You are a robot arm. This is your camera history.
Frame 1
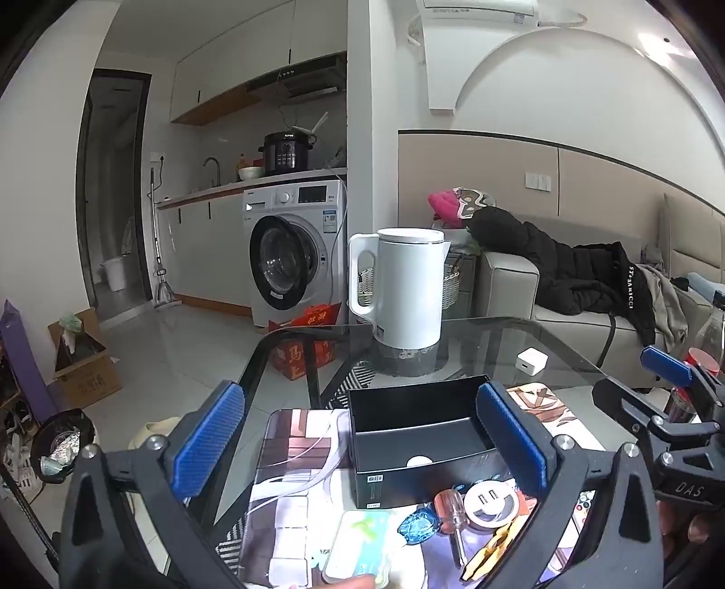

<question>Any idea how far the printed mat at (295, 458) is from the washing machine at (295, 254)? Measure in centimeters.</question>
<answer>I get 106.1 cm.</answer>
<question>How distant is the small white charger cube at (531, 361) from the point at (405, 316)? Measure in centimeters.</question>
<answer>It comes to 25.5 cm.</answer>
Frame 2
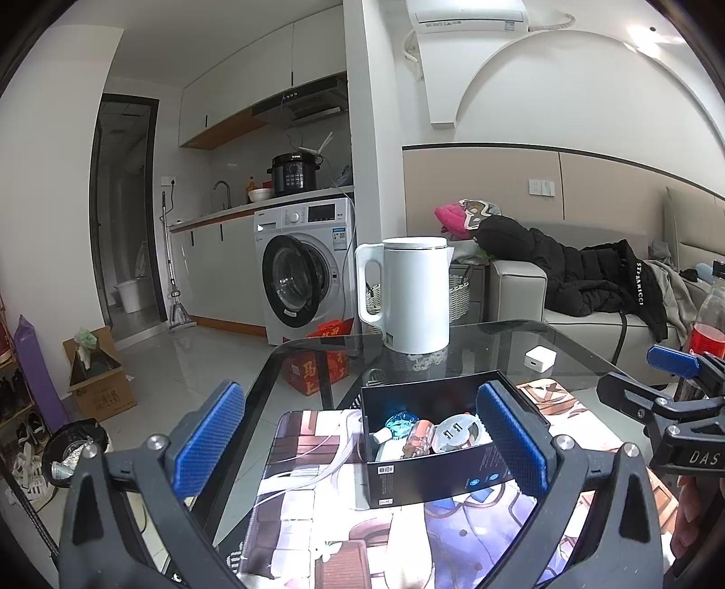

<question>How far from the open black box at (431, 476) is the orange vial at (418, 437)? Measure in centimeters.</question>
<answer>Roughly 4.9 cm in a straight line.</answer>
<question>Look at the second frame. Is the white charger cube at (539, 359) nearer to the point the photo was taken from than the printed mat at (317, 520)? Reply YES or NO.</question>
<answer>NO</answer>
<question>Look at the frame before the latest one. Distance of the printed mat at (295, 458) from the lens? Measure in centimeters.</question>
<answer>The camera is 28.0 cm from the printed mat at (295, 458).</answer>
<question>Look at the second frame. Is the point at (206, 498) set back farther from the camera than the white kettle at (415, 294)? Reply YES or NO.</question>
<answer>NO</answer>
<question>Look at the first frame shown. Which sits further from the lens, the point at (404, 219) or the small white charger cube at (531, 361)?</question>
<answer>That's the point at (404, 219).</answer>
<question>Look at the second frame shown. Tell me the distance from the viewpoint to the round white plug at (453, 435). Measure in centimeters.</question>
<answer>Somewhere near 26.0 cm.</answer>
